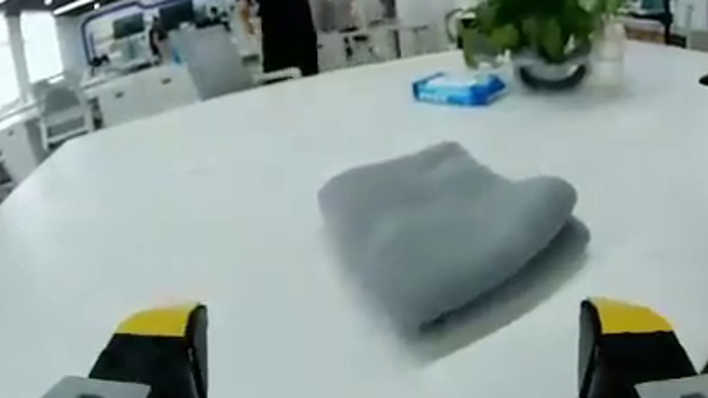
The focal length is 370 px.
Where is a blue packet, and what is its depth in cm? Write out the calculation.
Pixel: (454, 89)
Endpoints: (412, 89), (504, 89)
Size in pixels = 504 - 412 = 92 px
Real size ≈ 18.4 cm
Depth = focal length · real size / size in pixels = 370 · 18.4 / 92 = 74.0 cm
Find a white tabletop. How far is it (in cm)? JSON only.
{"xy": [217, 180], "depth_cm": 47.3}
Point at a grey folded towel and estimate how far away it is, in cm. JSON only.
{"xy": [445, 229], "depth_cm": 26.8}
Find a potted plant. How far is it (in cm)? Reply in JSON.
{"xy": [546, 9], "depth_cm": 61.7}
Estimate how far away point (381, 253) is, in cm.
25.4
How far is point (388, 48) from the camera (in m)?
4.07
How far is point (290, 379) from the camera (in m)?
0.19
